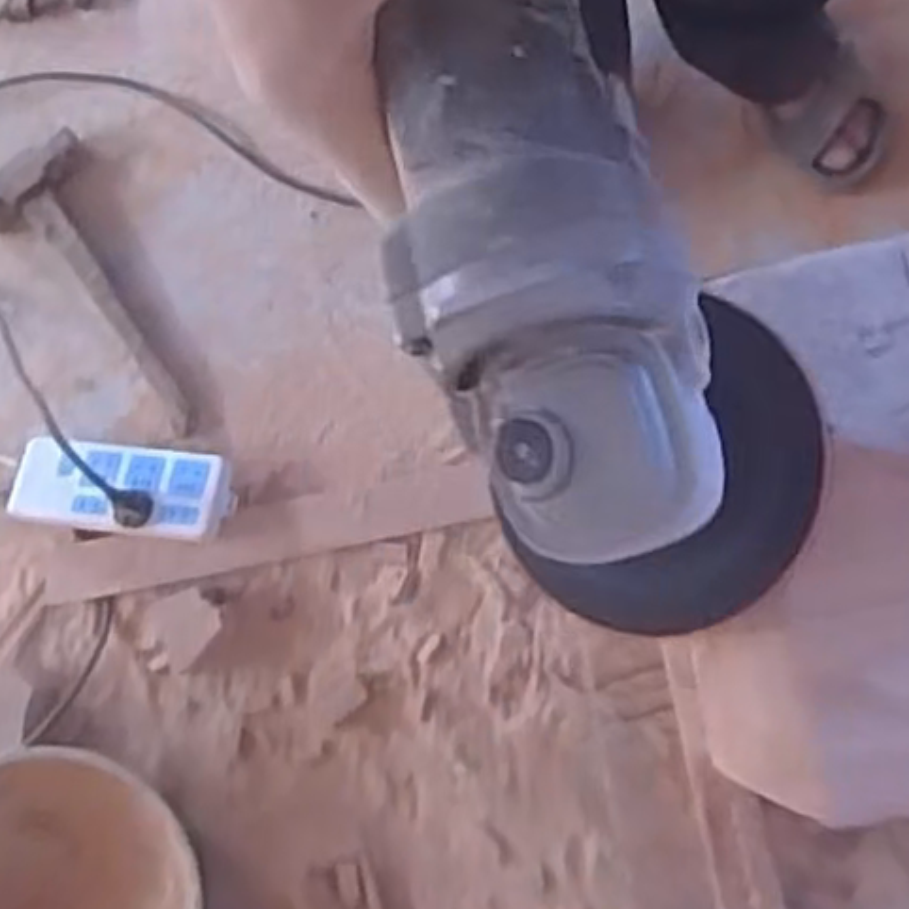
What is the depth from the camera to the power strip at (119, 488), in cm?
116.4
